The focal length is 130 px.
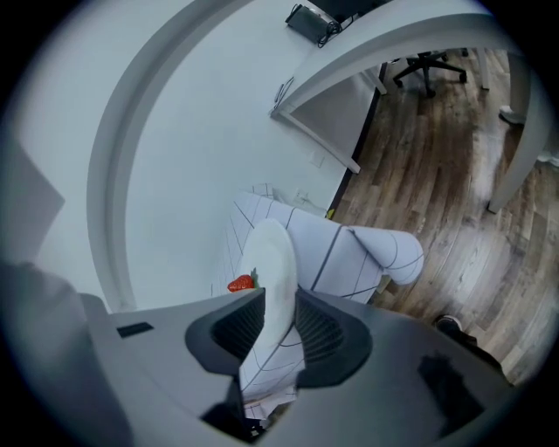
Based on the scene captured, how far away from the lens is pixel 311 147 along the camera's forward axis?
72.7 cm

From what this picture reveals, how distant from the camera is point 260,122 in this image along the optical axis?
0.57m

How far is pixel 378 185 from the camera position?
2.334 ft

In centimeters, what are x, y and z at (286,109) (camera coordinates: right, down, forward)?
(3.0, -53.6, 51.0)

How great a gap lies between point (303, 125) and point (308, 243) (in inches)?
29.45

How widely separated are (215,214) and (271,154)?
43.4cm

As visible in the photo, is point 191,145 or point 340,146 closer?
point 191,145

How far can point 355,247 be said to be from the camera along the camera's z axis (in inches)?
3.89

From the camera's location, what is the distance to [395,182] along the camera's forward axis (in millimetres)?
621

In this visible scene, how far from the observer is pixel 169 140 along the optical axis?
1.421 ft

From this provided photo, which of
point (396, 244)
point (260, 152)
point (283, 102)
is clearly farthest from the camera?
point (260, 152)

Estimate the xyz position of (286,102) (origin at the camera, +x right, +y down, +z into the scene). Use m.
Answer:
(0.024, -0.522, 0.454)

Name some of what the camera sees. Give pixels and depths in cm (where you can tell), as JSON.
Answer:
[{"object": "strawberry", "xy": [241, 284], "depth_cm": 15.0}, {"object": "plate", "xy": [272, 252]}]

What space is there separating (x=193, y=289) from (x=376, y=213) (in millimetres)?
1275

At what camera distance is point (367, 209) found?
2.470 feet

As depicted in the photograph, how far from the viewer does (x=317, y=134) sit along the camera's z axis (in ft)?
2.20

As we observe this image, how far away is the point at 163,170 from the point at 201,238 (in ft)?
1.30

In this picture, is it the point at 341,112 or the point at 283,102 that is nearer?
the point at 283,102
